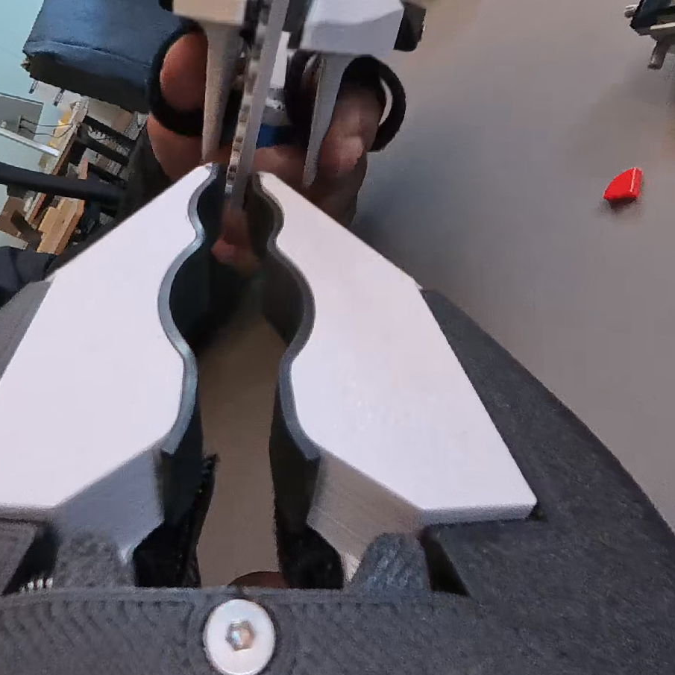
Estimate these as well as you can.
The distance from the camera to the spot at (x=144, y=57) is 92.7 centimetres.
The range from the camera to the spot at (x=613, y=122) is 18.4 centimetres.
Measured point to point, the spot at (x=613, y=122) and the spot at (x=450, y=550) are 15.9 centimetres apart.
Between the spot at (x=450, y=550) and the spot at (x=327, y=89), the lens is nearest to the spot at (x=450, y=550).
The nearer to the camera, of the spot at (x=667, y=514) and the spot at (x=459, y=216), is the spot at (x=667, y=514).
